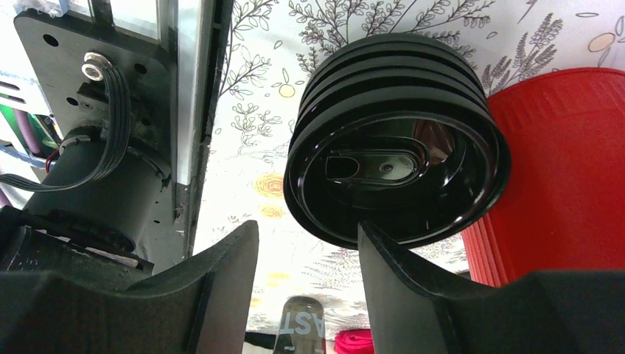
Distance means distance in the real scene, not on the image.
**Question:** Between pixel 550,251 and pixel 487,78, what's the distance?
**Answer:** about 8.9 cm

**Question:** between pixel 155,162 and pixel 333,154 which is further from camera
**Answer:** pixel 155,162

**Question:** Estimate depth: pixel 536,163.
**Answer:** about 13.8 cm

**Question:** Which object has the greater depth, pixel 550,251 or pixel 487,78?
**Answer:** pixel 487,78

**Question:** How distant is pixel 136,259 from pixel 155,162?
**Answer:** about 7.1 cm

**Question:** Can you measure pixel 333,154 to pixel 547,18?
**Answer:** about 10.9 cm

